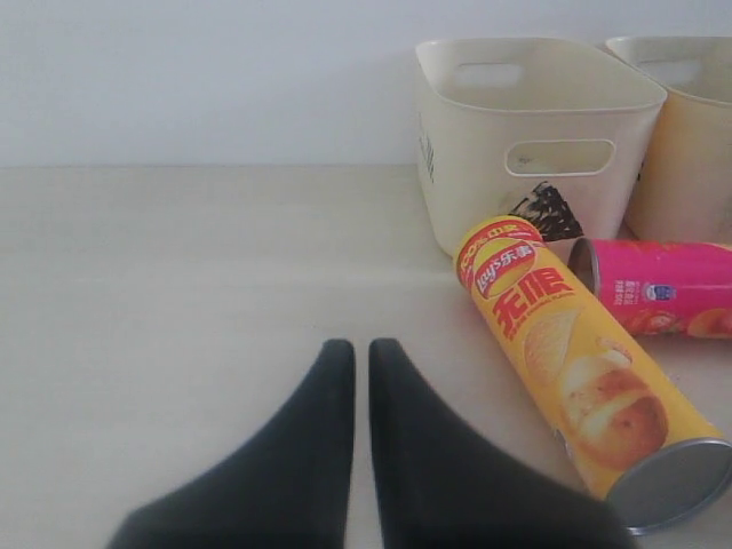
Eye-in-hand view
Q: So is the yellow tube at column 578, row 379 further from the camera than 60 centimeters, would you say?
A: No.
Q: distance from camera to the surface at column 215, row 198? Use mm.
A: 628 millimeters or so.
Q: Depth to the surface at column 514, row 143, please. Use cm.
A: It's roughly 41.9 centimeters from the lens.
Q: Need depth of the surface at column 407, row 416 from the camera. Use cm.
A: 8.3 centimeters, roughly.
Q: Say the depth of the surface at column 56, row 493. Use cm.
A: It's roughly 31.8 centimeters from the lens.
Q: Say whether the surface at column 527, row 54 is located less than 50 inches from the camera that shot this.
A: Yes.
